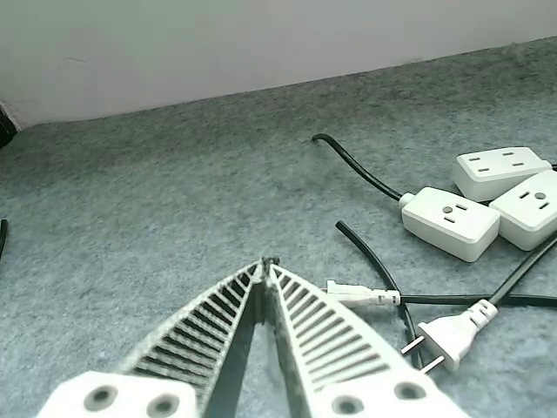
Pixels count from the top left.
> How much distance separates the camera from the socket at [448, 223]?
Approximately 22 cm
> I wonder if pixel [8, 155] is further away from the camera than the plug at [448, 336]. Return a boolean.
True
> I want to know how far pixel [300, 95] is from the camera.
Approximately 42 cm
